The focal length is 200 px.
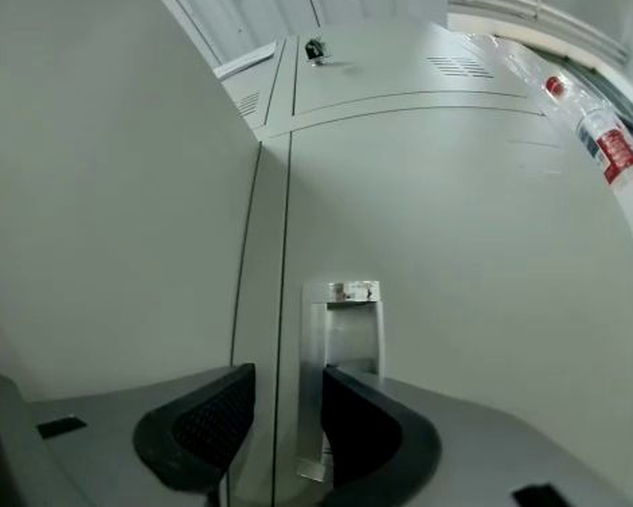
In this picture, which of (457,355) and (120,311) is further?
(457,355)

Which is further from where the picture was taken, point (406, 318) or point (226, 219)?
point (226, 219)

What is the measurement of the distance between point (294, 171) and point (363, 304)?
0.374ft

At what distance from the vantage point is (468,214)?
0.361 ft

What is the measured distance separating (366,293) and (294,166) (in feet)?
0.379

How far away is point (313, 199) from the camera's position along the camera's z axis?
139 mm

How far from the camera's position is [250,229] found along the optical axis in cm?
14.6

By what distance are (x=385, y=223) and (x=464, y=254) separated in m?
0.048

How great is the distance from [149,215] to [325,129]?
0.516 ft

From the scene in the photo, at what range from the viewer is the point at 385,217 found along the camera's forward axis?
12.2cm

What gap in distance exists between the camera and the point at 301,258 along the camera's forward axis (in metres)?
0.124

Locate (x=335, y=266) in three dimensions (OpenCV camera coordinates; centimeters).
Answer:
(1.1, 0.8, 11.7)

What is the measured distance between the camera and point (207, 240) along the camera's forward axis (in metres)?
0.108

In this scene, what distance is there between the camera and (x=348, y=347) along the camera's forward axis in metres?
0.094

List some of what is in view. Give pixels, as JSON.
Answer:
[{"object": "closed locker door", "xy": [492, 319]}]

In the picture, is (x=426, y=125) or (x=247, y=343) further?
(x=426, y=125)

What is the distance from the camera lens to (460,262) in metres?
0.101

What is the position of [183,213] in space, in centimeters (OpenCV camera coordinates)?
(-6.9, -2.2, 9.2)
